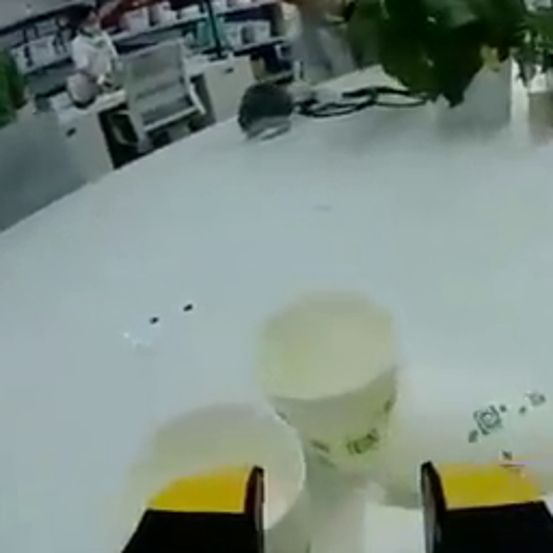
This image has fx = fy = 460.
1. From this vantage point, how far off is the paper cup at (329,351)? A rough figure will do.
8 inches
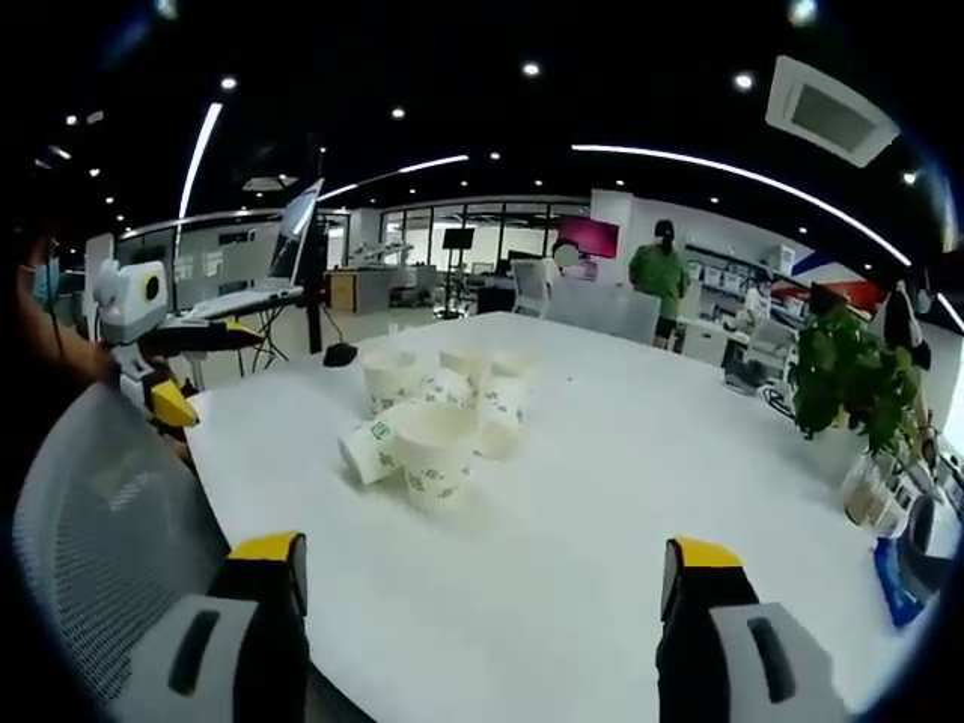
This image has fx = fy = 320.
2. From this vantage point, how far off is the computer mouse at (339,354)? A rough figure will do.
24 inches
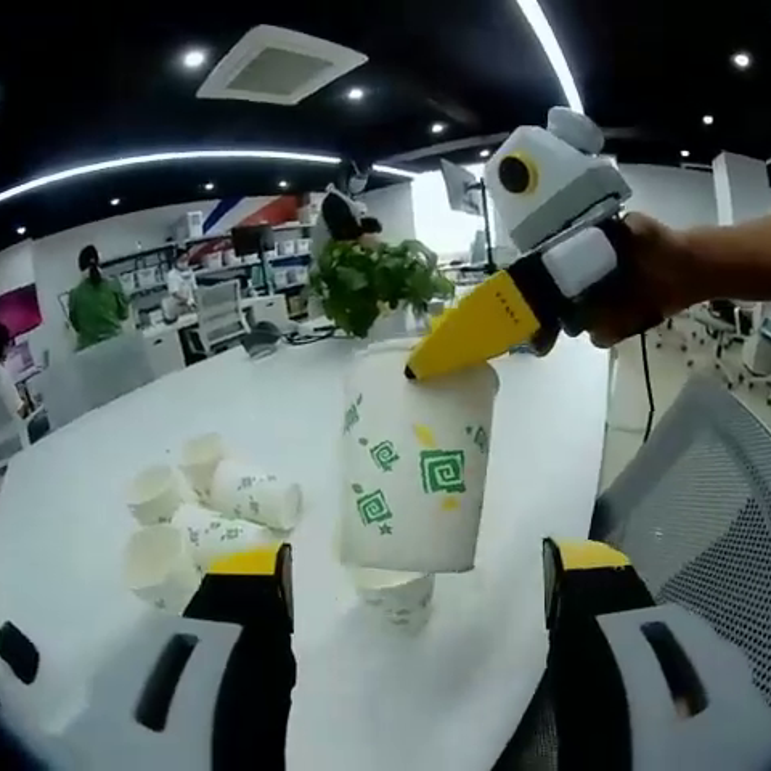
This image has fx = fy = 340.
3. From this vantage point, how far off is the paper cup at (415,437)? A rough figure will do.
5 inches
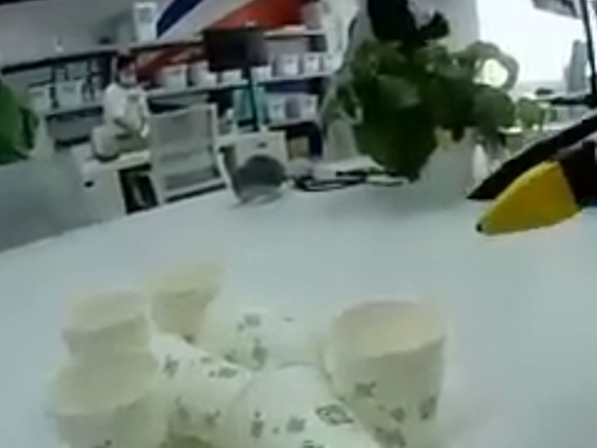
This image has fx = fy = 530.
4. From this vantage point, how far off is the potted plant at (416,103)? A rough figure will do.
33 inches
